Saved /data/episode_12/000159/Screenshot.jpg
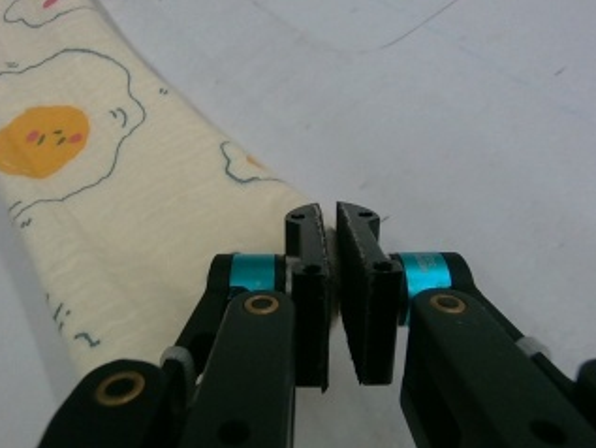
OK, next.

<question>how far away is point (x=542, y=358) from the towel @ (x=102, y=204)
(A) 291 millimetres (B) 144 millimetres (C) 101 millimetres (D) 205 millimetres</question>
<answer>B</answer>
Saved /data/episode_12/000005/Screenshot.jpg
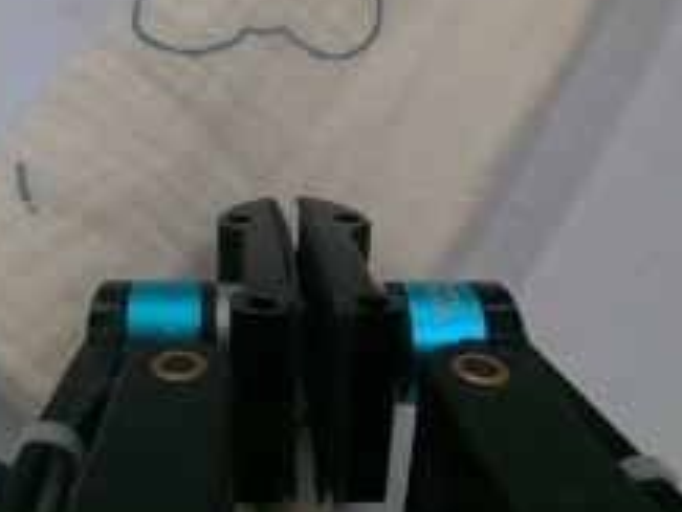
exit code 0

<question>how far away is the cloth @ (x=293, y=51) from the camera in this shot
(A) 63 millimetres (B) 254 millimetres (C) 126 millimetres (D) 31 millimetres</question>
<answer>C</answer>
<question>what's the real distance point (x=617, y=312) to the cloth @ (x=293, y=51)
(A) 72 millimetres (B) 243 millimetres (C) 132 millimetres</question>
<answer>A</answer>
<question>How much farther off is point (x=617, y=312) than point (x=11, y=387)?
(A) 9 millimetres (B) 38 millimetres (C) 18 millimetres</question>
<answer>B</answer>
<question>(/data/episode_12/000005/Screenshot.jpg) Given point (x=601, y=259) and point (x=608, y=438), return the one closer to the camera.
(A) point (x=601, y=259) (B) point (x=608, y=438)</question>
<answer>B</answer>
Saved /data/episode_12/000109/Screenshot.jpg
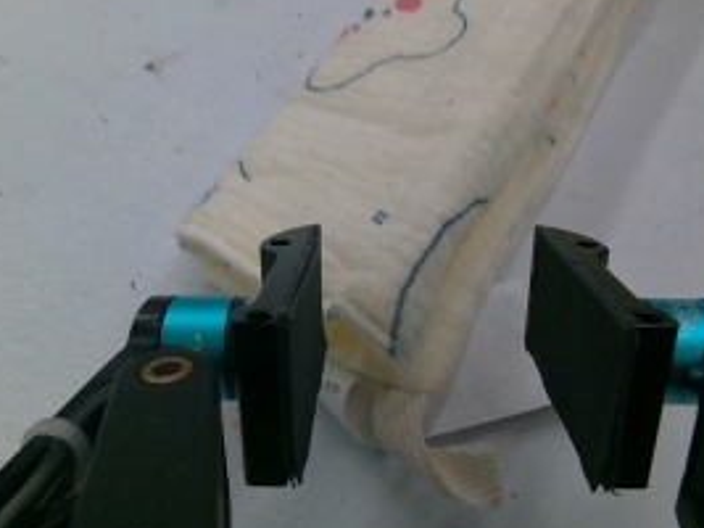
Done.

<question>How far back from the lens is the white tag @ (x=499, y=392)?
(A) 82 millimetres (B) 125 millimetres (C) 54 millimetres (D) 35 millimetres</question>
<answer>B</answer>
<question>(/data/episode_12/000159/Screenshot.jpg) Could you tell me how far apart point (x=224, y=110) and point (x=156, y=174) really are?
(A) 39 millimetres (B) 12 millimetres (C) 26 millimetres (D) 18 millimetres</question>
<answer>A</answer>
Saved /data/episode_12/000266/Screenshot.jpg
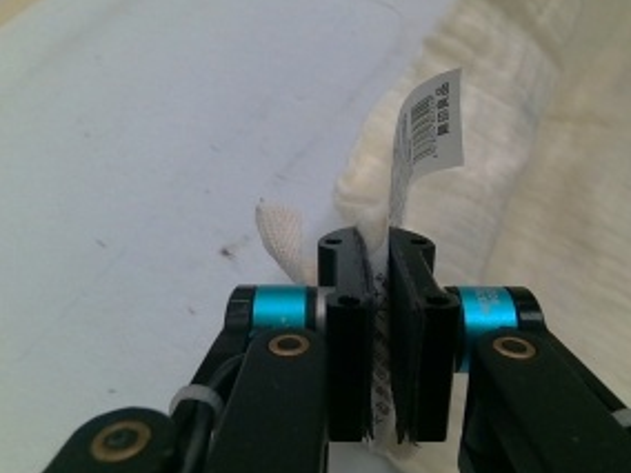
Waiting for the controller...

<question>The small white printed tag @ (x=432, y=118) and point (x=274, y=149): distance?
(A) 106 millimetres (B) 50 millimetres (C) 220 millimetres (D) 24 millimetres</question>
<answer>A</answer>
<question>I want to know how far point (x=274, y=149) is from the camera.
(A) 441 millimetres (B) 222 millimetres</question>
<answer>B</answer>
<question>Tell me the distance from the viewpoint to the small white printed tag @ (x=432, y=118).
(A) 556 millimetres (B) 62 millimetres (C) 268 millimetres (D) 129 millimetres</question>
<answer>D</answer>
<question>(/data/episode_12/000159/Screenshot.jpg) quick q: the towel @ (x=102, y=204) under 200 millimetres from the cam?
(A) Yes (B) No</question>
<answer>A</answer>
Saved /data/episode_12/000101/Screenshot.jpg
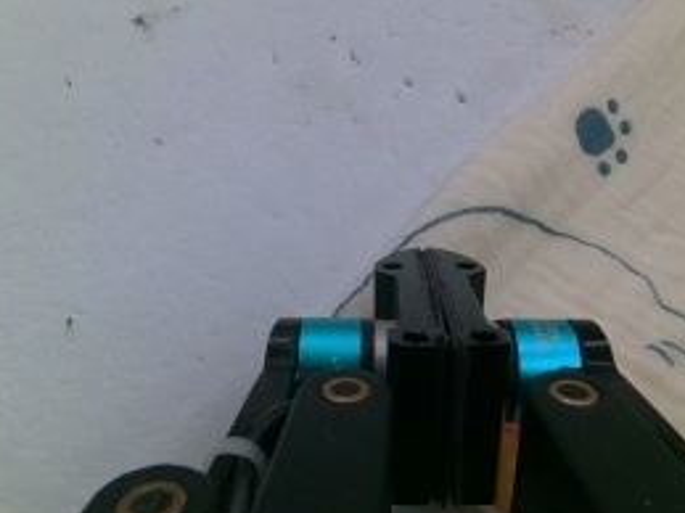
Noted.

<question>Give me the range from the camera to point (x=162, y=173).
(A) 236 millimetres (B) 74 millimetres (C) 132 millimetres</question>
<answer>C</answer>
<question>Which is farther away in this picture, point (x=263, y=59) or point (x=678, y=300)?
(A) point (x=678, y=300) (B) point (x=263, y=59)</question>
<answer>B</answer>
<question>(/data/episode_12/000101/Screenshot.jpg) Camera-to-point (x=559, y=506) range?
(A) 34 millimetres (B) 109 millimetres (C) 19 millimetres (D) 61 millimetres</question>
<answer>D</answer>
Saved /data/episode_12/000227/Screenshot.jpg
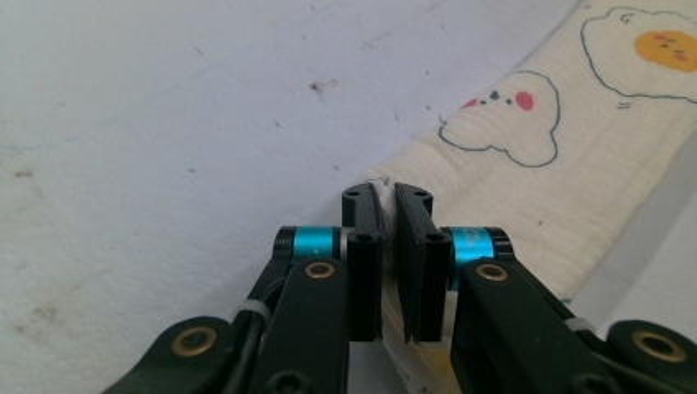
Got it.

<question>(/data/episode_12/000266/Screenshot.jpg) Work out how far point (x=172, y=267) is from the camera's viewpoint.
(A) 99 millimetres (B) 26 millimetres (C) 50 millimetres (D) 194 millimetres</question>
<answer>D</answer>
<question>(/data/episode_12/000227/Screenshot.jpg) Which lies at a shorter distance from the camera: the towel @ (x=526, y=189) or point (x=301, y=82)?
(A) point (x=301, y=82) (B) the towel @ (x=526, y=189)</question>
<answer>B</answer>
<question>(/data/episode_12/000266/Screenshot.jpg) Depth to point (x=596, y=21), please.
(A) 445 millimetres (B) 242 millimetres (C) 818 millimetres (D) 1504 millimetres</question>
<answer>B</answer>
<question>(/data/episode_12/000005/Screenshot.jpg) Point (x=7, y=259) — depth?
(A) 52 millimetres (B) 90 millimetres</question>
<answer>B</answer>
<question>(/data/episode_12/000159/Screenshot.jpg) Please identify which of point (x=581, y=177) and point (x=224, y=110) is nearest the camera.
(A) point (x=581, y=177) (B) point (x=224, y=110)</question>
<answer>A</answer>
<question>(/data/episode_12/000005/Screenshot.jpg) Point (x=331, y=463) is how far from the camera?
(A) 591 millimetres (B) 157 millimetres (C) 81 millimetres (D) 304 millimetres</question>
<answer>C</answer>
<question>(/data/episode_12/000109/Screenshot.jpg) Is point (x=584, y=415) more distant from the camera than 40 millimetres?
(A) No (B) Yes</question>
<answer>B</answer>
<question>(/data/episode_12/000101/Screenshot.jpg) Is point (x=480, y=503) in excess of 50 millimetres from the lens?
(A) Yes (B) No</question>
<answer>A</answer>
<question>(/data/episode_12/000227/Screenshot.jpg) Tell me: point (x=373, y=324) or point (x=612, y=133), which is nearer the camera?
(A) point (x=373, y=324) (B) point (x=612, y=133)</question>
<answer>A</answer>
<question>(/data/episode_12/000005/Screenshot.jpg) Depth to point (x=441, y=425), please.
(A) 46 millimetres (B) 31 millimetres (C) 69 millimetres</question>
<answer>C</answer>
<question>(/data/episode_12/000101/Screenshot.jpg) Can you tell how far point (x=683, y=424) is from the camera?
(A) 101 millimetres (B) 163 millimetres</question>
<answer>A</answer>
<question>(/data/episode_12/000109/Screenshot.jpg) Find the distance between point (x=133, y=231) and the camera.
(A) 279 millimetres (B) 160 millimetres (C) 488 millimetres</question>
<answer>B</answer>
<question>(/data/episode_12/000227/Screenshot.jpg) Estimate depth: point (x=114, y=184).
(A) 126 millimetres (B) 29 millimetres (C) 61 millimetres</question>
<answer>A</answer>
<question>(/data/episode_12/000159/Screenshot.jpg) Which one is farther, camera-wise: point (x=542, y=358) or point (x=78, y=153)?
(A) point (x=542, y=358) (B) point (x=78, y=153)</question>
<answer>B</answer>
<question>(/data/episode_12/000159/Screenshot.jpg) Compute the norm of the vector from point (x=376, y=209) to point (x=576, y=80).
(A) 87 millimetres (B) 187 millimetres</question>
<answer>A</answer>
